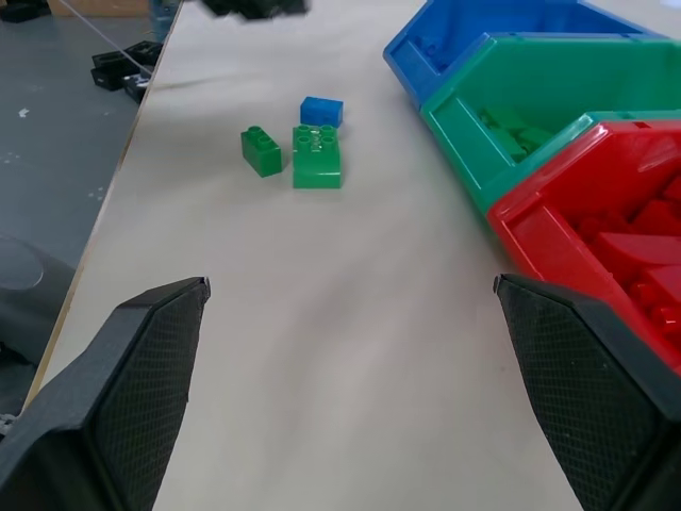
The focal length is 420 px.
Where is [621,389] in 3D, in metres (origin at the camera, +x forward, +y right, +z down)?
(0.062, 0.042, 0.020)

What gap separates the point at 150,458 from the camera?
0.069 metres

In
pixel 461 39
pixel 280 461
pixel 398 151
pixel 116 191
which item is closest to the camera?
pixel 280 461

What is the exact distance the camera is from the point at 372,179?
0.924ft

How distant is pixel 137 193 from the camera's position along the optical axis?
0.258 meters

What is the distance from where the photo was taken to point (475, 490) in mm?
143

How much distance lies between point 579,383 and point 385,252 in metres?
0.162

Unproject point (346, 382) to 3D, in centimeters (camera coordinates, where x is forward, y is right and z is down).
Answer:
(17.3, 0.5, 5.4)

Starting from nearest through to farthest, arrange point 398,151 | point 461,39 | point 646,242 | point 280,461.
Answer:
point 280,461, point 646,242, point 398,151, point 461,39

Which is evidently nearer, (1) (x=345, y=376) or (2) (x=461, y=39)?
(1) (x=345, y=376)

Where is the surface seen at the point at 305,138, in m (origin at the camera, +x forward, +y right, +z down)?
(0.280, -0.019, -0.075)

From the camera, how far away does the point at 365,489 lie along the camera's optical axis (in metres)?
0.143

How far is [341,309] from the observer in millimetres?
201

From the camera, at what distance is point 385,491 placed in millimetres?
143

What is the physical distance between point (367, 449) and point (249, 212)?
0.494 ft

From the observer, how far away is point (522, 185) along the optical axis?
8.05 inches

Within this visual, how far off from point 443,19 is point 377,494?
37.0 cm

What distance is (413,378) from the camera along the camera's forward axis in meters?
0.175

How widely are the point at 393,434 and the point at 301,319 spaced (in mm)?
65

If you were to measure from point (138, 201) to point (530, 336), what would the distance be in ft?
0.765

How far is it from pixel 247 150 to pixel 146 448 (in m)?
0.242

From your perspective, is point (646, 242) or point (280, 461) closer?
point (280, 461)

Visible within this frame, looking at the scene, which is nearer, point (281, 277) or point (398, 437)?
point (398, 437)
